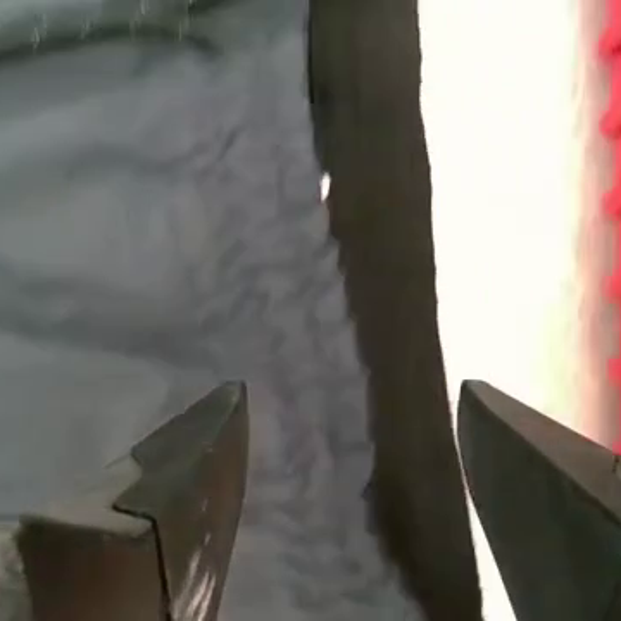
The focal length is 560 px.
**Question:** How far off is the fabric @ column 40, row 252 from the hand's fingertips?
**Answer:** 13.0cm

